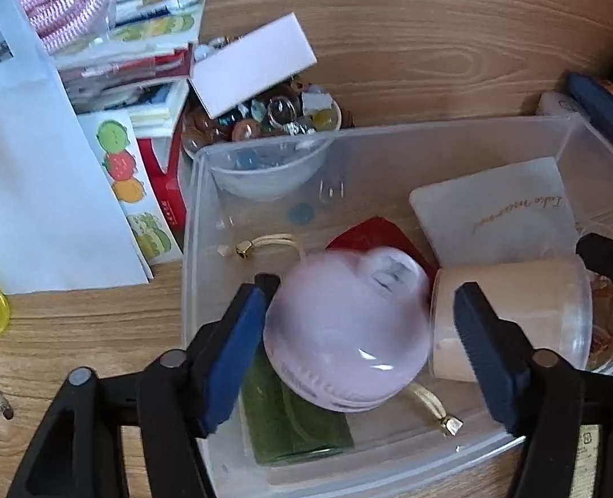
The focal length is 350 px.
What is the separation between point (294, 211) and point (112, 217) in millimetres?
117

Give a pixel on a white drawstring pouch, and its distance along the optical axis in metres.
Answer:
[497,214], 0.175 metres

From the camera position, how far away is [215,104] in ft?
0.615

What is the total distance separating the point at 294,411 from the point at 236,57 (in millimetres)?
180

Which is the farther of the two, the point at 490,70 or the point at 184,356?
the point at 490,70

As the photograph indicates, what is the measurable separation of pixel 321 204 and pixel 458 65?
7.36 inches

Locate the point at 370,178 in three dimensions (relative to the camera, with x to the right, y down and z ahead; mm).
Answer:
(39, -44, 211)

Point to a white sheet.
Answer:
(20, 185)

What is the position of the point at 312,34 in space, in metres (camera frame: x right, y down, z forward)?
(0.000, -0.160, 0.228)

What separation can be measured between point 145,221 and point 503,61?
1.101 ft

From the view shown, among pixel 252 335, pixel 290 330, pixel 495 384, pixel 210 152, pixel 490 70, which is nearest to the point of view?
pixel 495 384

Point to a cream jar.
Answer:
(520, 316)

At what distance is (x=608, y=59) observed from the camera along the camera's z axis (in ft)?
0.837

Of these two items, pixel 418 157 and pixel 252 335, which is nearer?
pixel 252 335

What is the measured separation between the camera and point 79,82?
0.123 m

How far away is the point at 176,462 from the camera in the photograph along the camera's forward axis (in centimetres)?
5.2

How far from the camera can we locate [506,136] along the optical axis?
186 millimetres

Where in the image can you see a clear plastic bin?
[202, 231]

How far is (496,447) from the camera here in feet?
0.264

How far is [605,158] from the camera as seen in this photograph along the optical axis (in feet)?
0.534

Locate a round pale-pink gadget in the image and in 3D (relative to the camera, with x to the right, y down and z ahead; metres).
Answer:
(347,333), at (0.014, 0.030, 0.122)

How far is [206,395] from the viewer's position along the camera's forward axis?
0.074 m
